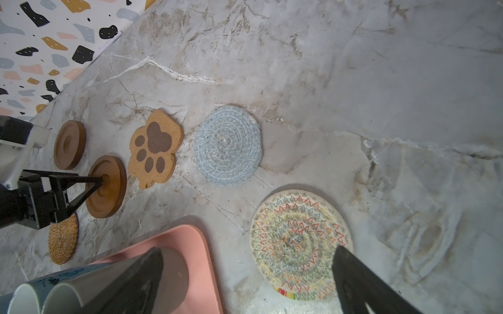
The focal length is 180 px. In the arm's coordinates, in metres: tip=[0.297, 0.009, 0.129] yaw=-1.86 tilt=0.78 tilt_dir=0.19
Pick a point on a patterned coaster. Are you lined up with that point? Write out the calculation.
Patterned coaster: at (296, 242)
Where the gripper would land if lowered straight down: (290, 225)
Error right in the picture ≈ 0.006 m
Error up in the picture ≈ -0.016 m
Picture right, in the arm's axes = (cos(yaw), sin(yaw)) = (cos(-1.86), sin(-1.86)) = (-0.285, -0.958)
Picture up, in the arm's axes = (-sin(yaw), cos(yaw)) = (0.958, -0.285)
Move = error right × picture right + error up × picture up = 0.006 × (-0.285, -0.958) + (-0.016) × (0.958, -0.285) = (-0.017, -0.001) m
Goal = tip + move = (0.297, 0.009) + (-0.017, -0.001) = (0.280, 0.008) m
Distance to move = √((-0.017)² + (-0.001)²) = 0.017 m
Lined up (within 0.02 m)? 0.017 < 0.02, so yes
